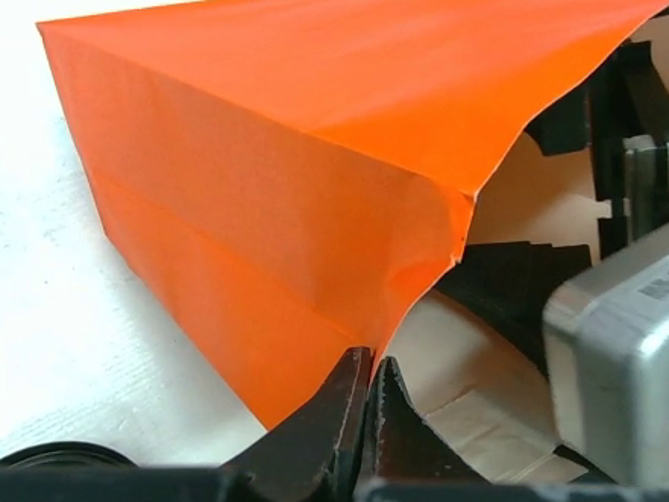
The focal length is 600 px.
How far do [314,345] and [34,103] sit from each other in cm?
27.2

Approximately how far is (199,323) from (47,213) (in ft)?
0.531

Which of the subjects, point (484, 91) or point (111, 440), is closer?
point (484, 91)

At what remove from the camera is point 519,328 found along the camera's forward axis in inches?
8.45

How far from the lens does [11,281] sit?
1.049 feet

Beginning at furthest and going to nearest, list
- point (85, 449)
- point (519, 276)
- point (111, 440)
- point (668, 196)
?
point (111, 440) → point (85, 449) → point (519, 276) → point (668, 196)

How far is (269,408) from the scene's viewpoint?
19.6cm

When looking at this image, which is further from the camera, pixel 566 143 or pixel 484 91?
pixel 566 143

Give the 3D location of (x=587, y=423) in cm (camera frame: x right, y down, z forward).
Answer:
(5.0, 3.4, 11.1)

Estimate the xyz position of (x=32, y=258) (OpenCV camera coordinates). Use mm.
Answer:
(-157, 5, 326)

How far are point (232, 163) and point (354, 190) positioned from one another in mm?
48

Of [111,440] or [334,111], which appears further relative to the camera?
[111,440]

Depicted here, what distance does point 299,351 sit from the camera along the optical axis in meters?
0.168

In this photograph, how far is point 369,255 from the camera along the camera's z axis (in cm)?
13.0

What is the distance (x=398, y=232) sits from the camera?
0.396 ft

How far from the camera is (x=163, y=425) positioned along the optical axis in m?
0.321

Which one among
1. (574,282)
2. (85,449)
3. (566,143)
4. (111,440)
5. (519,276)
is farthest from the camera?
(111,440)

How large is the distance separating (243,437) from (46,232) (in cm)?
15.3

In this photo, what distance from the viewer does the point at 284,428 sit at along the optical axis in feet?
0.307

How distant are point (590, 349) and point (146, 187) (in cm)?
16.8

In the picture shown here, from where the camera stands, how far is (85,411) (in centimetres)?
31.1

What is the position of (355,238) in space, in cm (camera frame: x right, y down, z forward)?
(0.5, -0.2, 13.1)

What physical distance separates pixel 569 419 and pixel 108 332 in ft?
0.886
